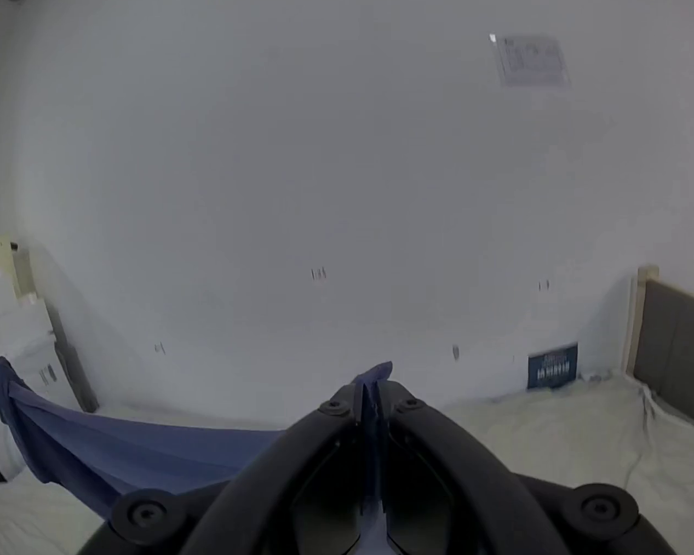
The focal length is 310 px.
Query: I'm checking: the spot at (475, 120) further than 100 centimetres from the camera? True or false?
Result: false
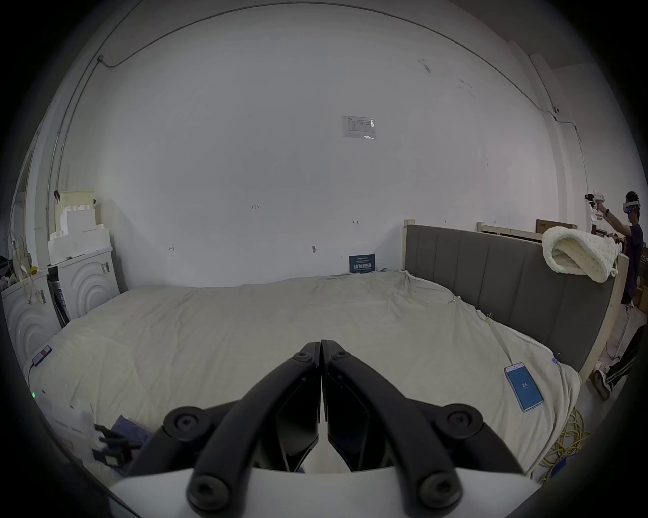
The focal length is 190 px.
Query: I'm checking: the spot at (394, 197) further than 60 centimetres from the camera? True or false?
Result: true
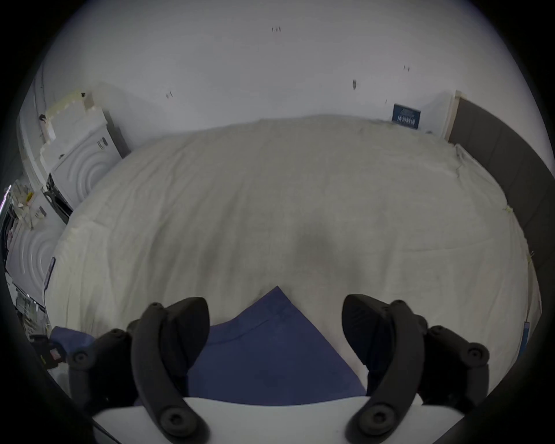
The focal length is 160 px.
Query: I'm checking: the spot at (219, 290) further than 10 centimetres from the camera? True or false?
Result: true
